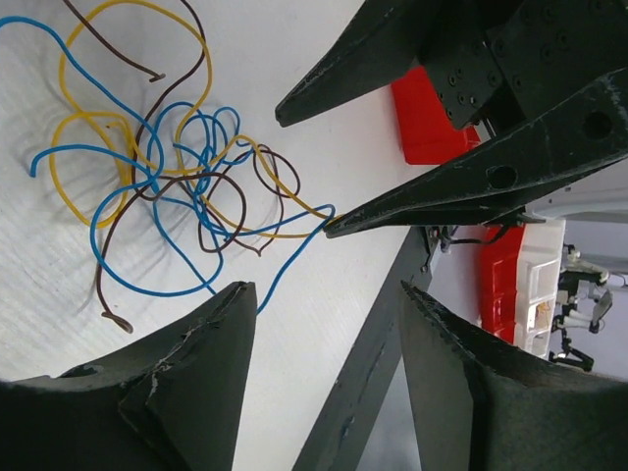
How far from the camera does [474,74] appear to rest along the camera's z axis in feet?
0.57

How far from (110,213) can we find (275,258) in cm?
13.6

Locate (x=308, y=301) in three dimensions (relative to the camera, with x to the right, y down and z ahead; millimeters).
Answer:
(-4, 57, 369)

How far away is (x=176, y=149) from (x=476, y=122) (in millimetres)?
160

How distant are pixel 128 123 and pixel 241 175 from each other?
8.7cm

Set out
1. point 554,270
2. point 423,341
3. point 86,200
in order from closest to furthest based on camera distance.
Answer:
point 423,341, point 86,200, point 554,270

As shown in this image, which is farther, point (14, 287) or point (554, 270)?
point (554, 270)

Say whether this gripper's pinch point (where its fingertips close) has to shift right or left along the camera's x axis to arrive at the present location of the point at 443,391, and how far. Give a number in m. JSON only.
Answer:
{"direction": "right", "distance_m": 0.023}

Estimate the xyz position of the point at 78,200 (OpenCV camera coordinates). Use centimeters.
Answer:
(-10.8, -1.6, 19.9)

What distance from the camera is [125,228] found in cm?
22.0

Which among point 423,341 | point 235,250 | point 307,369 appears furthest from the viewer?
point 307,369

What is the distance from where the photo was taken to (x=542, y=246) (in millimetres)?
906

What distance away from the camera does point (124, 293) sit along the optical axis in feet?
0.73

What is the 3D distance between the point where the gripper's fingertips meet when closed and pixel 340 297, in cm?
27.2

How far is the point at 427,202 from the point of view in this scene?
0.16 metres

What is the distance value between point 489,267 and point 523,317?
162 millimetres

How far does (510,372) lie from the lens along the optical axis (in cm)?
7.0

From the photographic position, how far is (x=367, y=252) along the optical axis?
0.46 m

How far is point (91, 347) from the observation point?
0.21 meters

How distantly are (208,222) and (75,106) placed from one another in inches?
3.71

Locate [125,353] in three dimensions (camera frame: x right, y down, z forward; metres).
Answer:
(-0.037, 0.023, 0.085)

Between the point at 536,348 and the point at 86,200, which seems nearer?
the point at 86,200

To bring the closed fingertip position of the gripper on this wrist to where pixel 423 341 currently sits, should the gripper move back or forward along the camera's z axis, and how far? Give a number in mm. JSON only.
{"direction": "back", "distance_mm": 42}

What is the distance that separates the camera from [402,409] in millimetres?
601

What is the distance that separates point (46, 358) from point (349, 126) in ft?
1.01

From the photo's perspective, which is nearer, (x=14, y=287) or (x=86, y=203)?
(x=14, y=287)

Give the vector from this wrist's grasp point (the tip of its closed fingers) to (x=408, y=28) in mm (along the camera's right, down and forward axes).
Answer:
(34, -104, 24)
